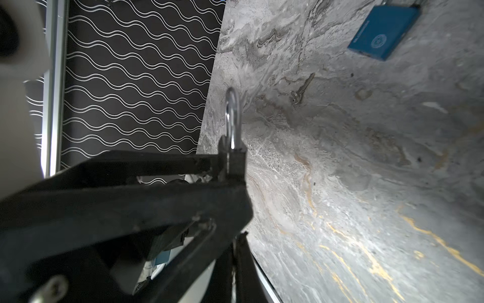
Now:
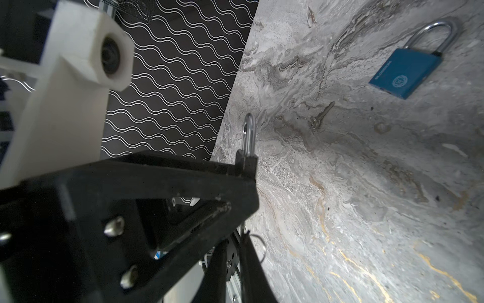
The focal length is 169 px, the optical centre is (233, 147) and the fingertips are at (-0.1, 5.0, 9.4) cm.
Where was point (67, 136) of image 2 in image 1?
out of view
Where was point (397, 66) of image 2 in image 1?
[376, 25]
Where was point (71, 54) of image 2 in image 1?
out of view
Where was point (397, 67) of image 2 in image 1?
[375, 26]
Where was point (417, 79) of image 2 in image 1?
[395, 37]
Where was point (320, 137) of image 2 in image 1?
[302, 112]
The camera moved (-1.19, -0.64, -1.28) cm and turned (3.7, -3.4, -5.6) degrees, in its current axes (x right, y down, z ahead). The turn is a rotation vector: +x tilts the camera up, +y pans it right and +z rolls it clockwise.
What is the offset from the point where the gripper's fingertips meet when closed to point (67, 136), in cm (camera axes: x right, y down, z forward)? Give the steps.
Same point in image 1: out of view, so can't triangulate
Depth by eye: about 8.5 cm
Right of the camera = (x - centre x) * depth / focal length = (67 - 233) * 8.5 / 169 = -8.3 cm
Down from the camera = (y - centre y) * depth / focal length = (136 - 147) * 8.5 / 169 = -0.6 cm
From the fingertips = (right, down, depth) - fingertips = (-8.3, -0.6, 8.5) - (-0.1, 5.0, 9.4) = (-8.2, -5.6, -0.9) cm
Between the fingers? no
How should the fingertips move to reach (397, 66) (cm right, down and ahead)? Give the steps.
Same point in image 1: (376, 25)
Lens distortion: small, but non-square pixels can throw off triangulation
Depth by eye: about 15.9 cm
Right of the camera: about 15.5 cm
Down from the camera: about -7.1 cm
From the fingertips = (right, down, depth) - fingertips = (15.5, -7.1, 15.9) - (-0.1, 5.0, 9.4) = (15.6, -12.1, 6.5) cm
Between the fingers? no
